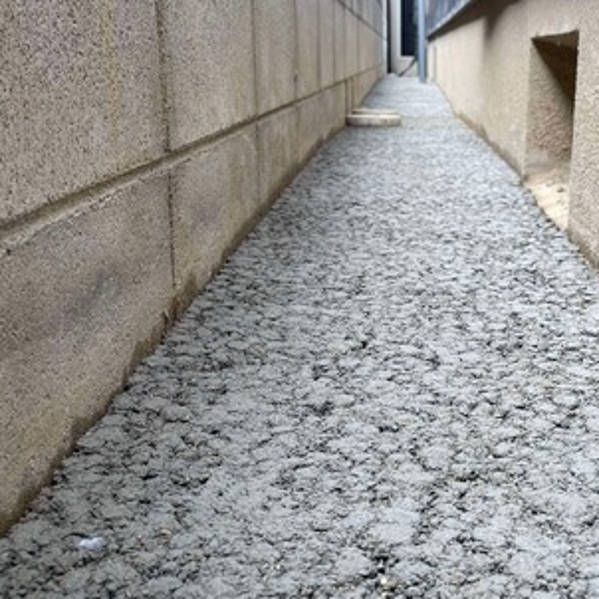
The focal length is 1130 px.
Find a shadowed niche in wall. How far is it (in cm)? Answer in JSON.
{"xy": [550, 121], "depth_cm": 140.9}
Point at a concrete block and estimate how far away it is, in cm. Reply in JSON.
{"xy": [274, 28], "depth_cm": 121.6}
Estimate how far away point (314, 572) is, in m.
0.64
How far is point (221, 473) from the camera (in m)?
0.70
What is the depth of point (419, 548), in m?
0.65
